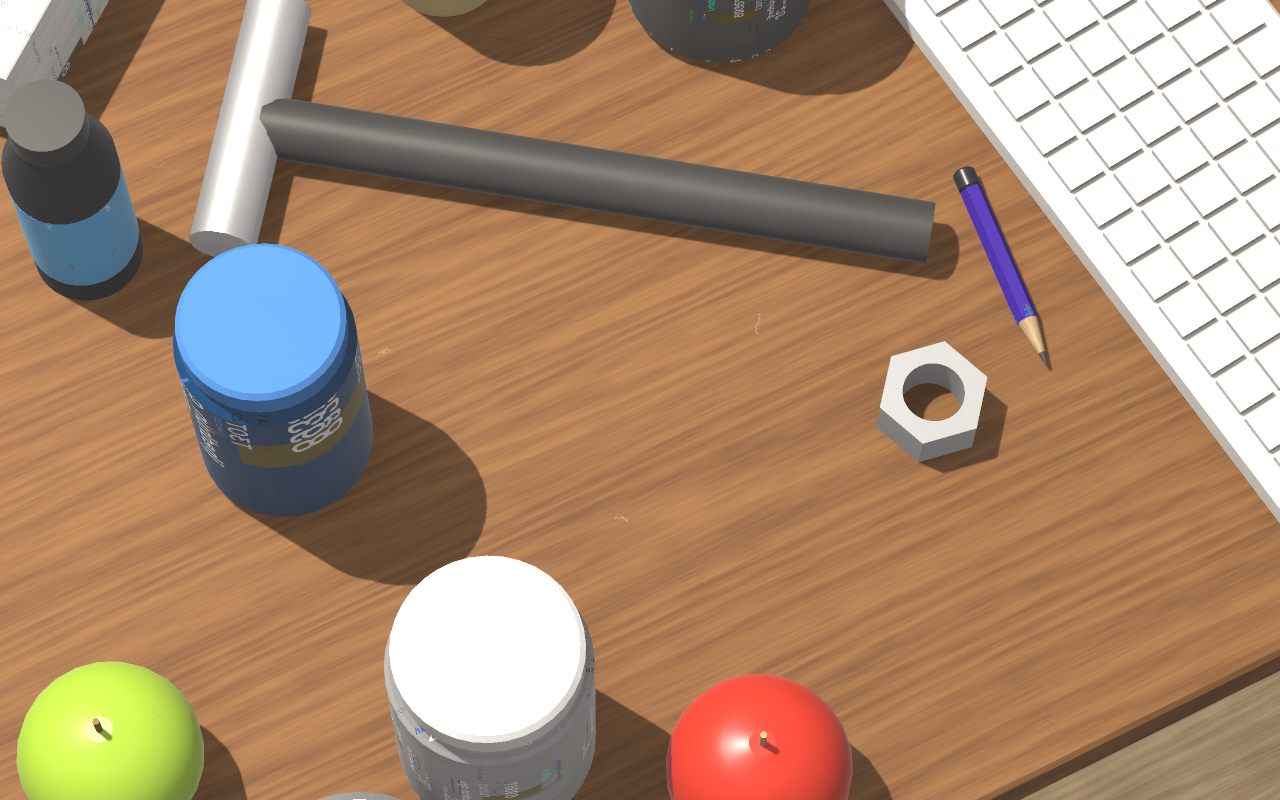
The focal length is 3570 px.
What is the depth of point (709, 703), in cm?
131.0
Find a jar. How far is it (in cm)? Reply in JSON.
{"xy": [273, 379], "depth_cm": 128.4}
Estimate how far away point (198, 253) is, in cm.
143.6
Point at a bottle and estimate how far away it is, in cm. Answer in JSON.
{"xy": [69, 192], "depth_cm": 134.3}
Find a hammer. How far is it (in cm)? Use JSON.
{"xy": [503, 165], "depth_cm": 142.5}
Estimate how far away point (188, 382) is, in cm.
130.4
